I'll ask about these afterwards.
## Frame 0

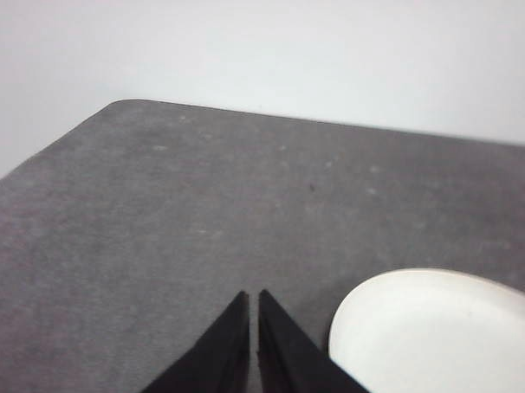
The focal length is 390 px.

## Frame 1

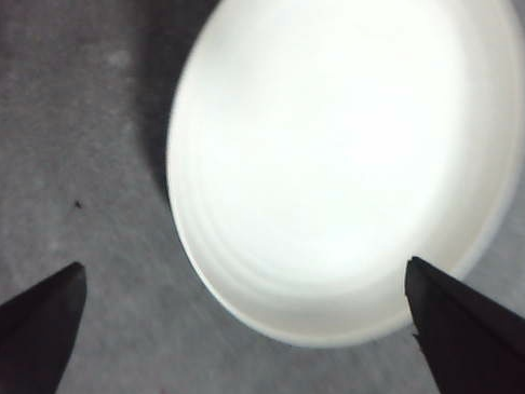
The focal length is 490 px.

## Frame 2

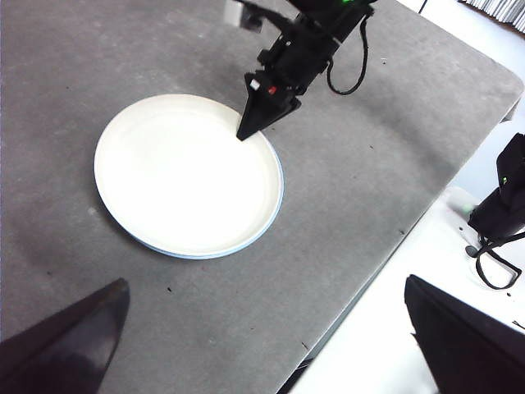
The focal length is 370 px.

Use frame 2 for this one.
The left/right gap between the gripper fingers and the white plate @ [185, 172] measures 4.2 in left.
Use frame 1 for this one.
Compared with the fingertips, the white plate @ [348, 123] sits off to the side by 2.0 in right.
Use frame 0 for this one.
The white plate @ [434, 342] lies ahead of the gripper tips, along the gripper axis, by 5.3 in.
